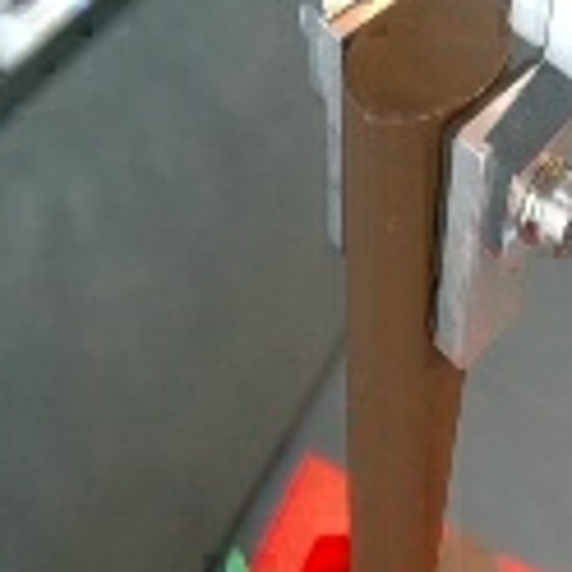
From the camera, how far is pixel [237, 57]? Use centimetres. approximately 49.3 cm
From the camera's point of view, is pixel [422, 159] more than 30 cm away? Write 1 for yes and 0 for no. 0
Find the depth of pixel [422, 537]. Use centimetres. approximately 18.6 cm
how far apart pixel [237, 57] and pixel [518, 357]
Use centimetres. approximately 24.3 cm
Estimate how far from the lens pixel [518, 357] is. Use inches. approximately 19.5 in
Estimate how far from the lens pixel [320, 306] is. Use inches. approximately 19.8 in
